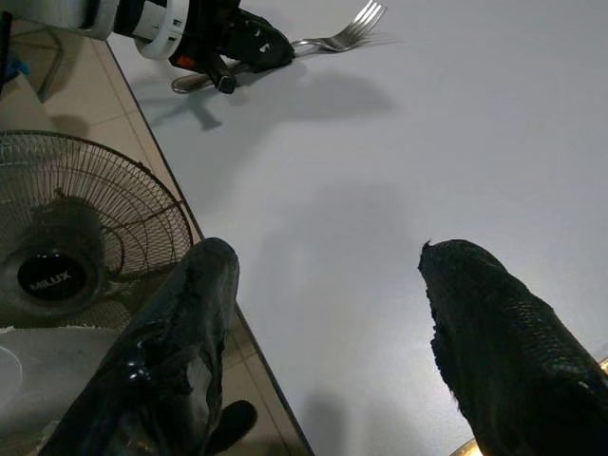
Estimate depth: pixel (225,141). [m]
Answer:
Its depth is about 0.350 meters.
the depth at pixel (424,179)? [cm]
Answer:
About 31.5 centimeters.
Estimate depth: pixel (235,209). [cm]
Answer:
Somewhere near 31.0 centimeters.
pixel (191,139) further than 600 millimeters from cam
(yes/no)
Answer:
no
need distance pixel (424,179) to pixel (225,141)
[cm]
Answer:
The distance is about 17.8 centimeters.
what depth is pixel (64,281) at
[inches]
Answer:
Looks like 20.8 inches.
